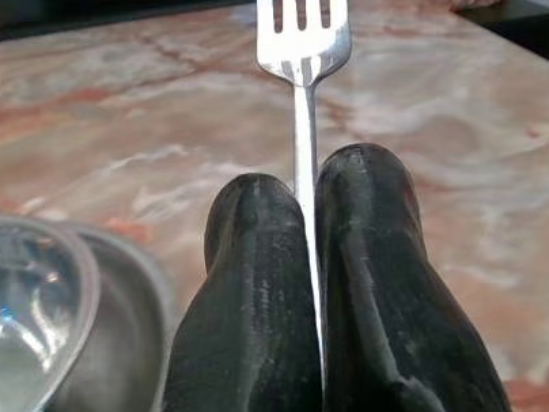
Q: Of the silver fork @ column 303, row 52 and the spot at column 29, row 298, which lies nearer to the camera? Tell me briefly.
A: It's the silver fork @ column 303, row 52.
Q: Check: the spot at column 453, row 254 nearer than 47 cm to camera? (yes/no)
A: Yes
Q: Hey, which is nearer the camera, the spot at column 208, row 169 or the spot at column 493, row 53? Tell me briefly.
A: Pretty sure it's the spot at column 208, row 169.
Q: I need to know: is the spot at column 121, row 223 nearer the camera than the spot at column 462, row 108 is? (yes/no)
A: Yes
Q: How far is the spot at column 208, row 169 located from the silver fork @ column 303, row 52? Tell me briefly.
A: About 23.9 cm apart.
